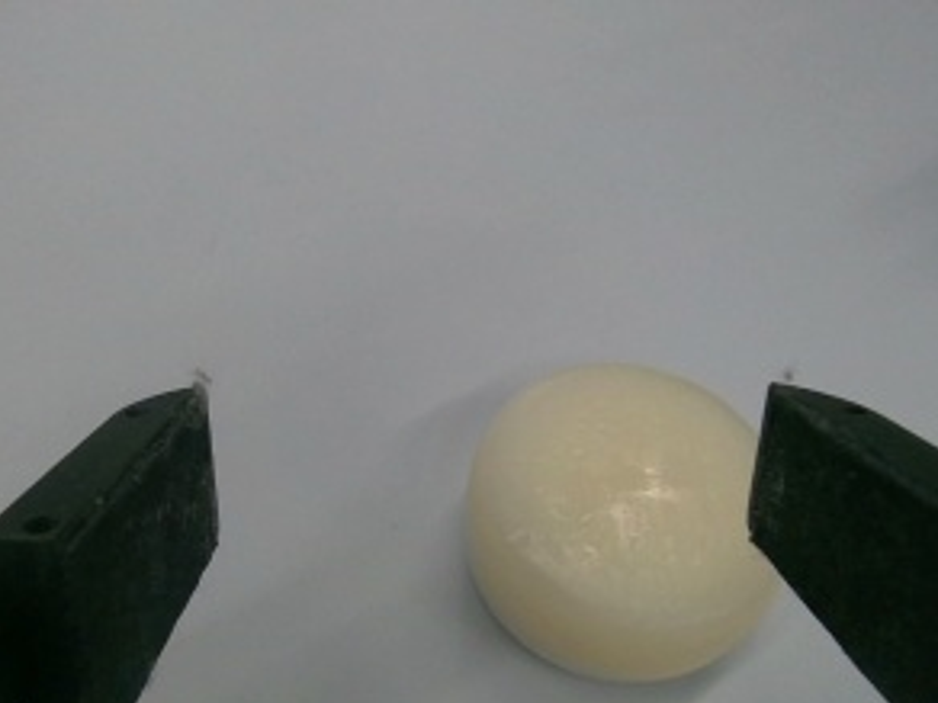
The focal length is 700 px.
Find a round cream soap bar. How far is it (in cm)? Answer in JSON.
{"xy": [621, 569], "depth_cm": 13.0}
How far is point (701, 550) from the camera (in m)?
0.132
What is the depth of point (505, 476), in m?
0.141
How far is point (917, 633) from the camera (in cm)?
6.9
